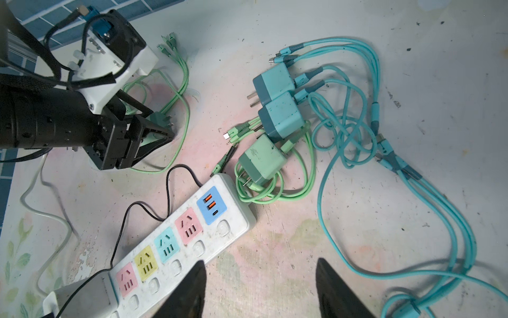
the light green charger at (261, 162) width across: 0.045m.
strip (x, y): (192, 234)
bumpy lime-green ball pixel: Not in view.
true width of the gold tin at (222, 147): No gold tin in view.
